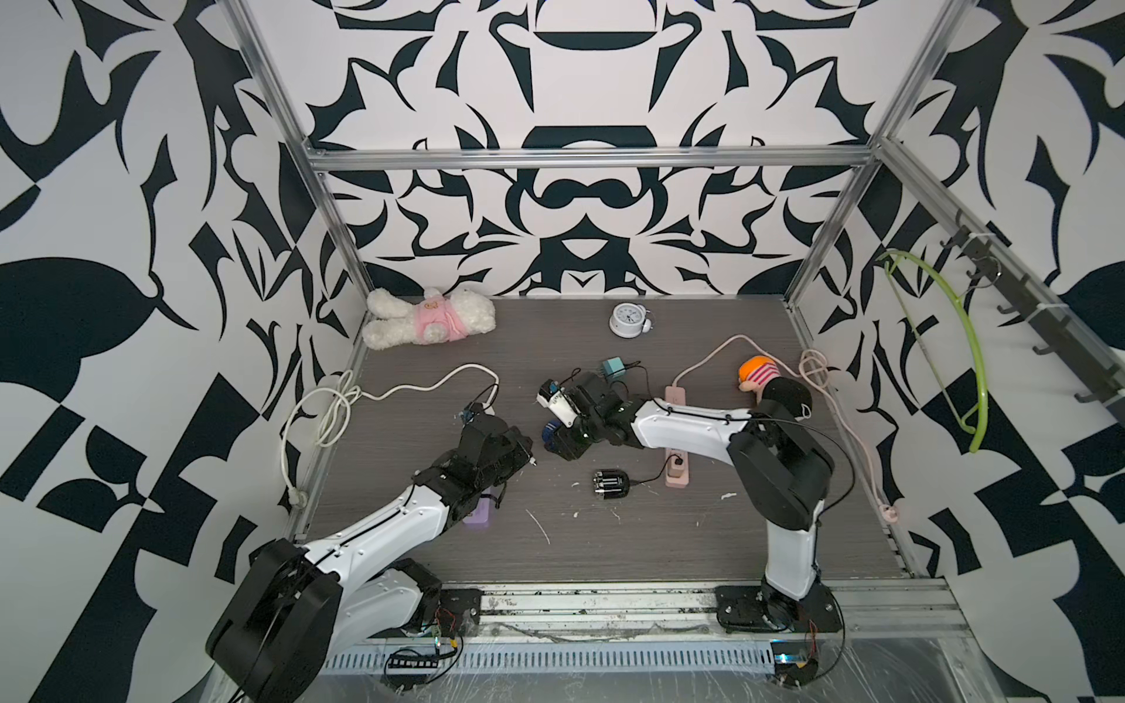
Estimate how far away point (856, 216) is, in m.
1.019
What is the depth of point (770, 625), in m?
0.736
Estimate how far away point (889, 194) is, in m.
0.880
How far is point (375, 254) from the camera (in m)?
1.144
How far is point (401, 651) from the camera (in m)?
0.719
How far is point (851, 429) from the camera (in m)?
1.030
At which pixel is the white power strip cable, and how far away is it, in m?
(296, 497), 0.891 m
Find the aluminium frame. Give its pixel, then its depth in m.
(904, 623), 0.744 m
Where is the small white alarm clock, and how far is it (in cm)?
(627, 319), 112.6 cm
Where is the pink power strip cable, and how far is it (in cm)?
(813, 365), 113.3 cm
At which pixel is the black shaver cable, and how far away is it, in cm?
(678, 460), 84.3 cm
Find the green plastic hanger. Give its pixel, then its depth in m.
(888, 268), 0.888 m
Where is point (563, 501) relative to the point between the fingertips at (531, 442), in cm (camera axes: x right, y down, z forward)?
6.4, 11.7, 0.5
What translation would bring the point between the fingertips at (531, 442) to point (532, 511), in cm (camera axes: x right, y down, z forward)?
0.4, 13.4, -0.5
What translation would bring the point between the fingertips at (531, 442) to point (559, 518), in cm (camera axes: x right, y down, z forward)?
5.6, 14.5, -0.9
